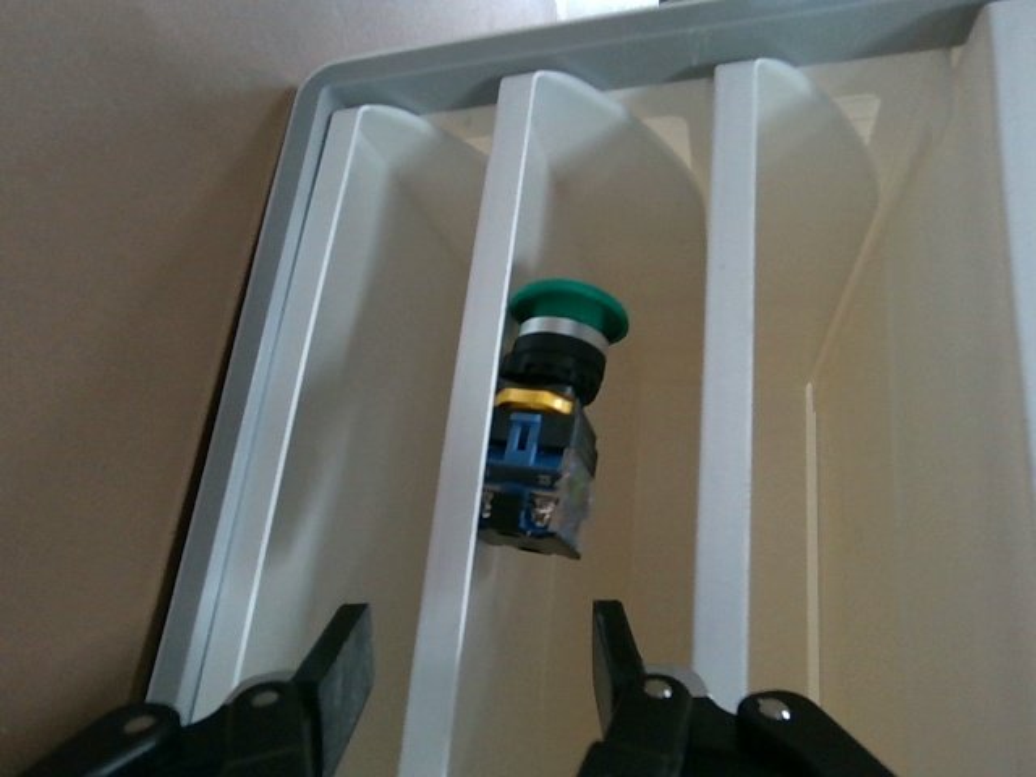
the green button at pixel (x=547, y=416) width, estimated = 2.8 cm
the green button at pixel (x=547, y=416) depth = 17.4 cm
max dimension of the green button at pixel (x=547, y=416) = 7.8 cm
